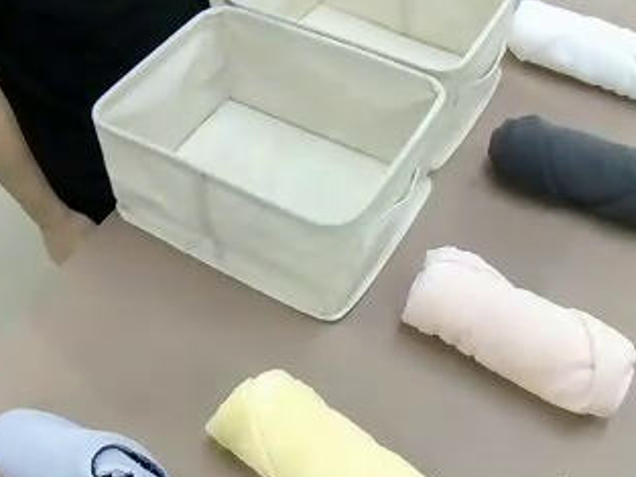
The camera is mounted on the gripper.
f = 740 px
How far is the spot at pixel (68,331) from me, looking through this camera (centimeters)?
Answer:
Looks like 68.3 cm.
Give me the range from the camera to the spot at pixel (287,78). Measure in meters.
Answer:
0.793 m or so.
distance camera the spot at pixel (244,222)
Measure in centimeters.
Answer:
The camera is 64.1 cm from the spot at pixel (244,222).
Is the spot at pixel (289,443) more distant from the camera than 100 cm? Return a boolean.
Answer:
false
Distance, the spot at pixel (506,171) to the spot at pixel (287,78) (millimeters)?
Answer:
approx 257 mm
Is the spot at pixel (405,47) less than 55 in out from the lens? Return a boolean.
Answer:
true
